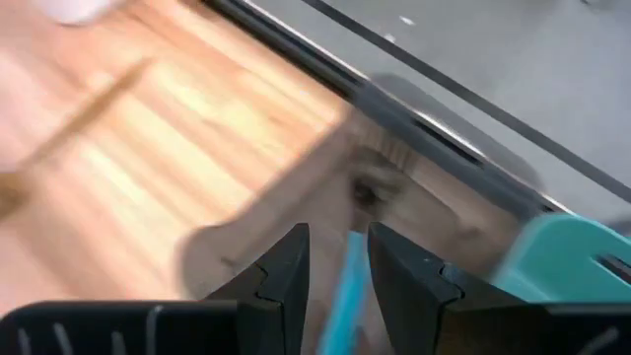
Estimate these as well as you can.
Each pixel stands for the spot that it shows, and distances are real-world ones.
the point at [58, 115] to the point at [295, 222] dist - 23.7 centimetres.
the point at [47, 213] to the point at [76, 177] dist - 3.4 centimetres.
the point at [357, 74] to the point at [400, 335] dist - 27.1 centimetres.
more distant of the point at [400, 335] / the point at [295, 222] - The point at [295, 222].
